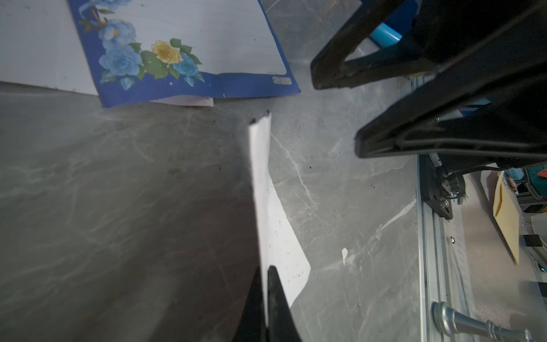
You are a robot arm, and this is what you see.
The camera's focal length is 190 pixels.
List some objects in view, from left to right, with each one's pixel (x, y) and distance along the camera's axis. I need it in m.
1. blue floral paper: [123, 71], 0.121 m
2. white paper sheet: [226, 36], 0.175 m
3. silver metal rod: [450, 322], 0.207 m

